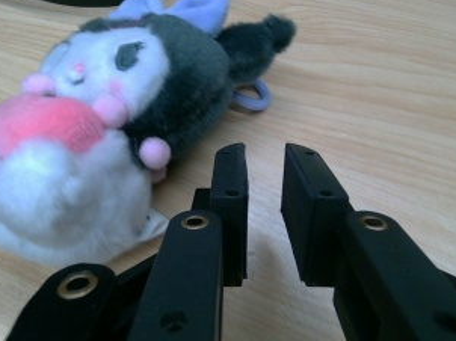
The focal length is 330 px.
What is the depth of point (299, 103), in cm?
16.2
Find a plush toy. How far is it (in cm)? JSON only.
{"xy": [43, 184], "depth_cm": 7.4}
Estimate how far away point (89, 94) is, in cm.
10.2
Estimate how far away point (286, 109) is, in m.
0.159
